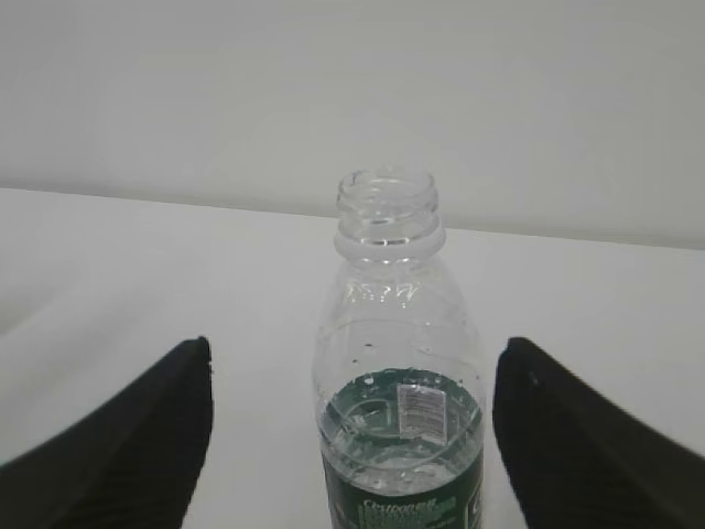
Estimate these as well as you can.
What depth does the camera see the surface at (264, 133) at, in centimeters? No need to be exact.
It's roughly 52 centimeters from the lens.
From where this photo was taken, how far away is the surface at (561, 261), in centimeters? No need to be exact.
Maybe 43 centimeters.
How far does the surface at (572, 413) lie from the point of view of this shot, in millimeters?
I'd say 85 millimeters.
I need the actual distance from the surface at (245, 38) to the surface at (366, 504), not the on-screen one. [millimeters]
About 413 millimeters.
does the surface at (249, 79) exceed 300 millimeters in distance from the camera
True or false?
true
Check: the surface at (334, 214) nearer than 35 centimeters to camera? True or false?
false
